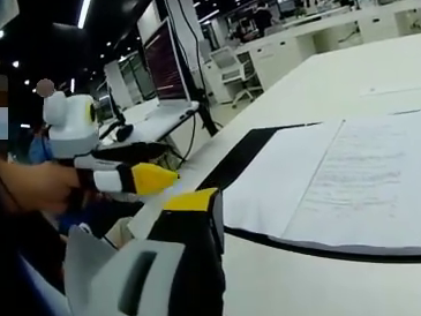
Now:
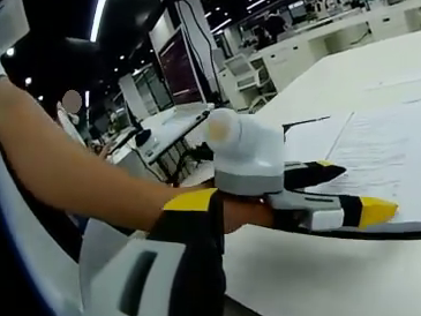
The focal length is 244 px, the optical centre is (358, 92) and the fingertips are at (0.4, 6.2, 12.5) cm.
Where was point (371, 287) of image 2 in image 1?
[366, 308]
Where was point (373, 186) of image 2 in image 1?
[368, 205]
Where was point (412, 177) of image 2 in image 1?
[408, 196]
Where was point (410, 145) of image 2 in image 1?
[405, 161]
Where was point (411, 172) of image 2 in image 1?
[407, 191]
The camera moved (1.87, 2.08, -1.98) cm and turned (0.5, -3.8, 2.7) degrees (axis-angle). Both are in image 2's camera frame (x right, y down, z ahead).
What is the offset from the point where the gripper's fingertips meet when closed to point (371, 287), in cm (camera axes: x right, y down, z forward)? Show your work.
Match in image 1: (366, 308)
Lens distortion: too large to triangulate
Estimated depth ≈ 18.1 cm
Right of the camera ≈ 1.3 cm
Down from the camera ≈ 19.0 cm
Offset = (right, down, depth) - fingertips = (1.3, 19.0, 18.1) - (0.4, 6.2, 12.5) = (0.9, 12.8, 5.6) cm
Between the fingers? no
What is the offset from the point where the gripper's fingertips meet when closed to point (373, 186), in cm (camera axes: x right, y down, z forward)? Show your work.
Match in image 1: (368, 205)
Lens distortion: too large to triangulate
Estimated depth ≈ 30.7 cm
Right of the camera ≈ 2.0 cm
Down from the camera ≈ 12.5 cm
Offset = (right, down, depth) - fingertips = (2.0, 12.5, 30.7) - (0.4, 6.2, 12.5) = (1.6, 6.3, 18.2) cm
Between the fingers? no
